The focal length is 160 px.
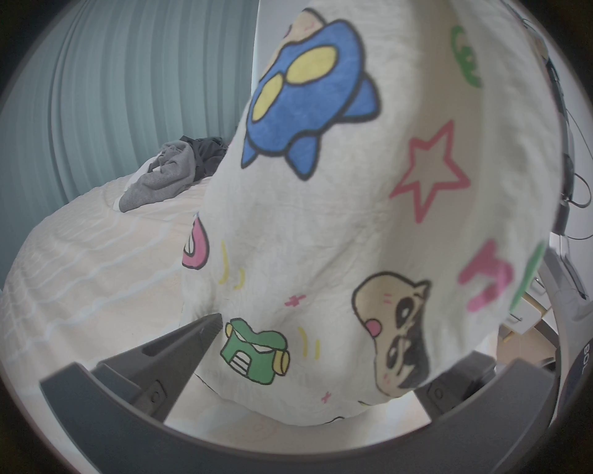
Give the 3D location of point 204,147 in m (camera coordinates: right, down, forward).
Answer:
(-0.285, -0.277, 0.413)

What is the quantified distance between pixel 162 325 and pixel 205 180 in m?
0.431

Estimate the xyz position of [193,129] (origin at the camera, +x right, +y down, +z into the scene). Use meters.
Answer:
(-0.847, -0.889, 1.025)

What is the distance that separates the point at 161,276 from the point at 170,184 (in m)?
0.301

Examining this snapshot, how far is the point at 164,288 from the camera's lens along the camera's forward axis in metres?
0.132

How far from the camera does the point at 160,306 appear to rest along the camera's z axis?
0.378ft

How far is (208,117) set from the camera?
1.084 meters

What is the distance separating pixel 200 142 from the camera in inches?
16.89

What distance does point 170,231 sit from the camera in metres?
0.205

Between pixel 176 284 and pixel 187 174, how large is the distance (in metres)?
0.344

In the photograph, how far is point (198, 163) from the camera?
1.324 ft

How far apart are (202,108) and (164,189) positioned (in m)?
1.243

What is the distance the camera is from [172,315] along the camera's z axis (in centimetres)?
11.1

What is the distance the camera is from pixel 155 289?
13.0 centimetres

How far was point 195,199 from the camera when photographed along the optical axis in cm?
30.2

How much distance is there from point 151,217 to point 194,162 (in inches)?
8.60

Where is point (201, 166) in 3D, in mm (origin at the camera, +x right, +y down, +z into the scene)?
(-287, -213, 417)
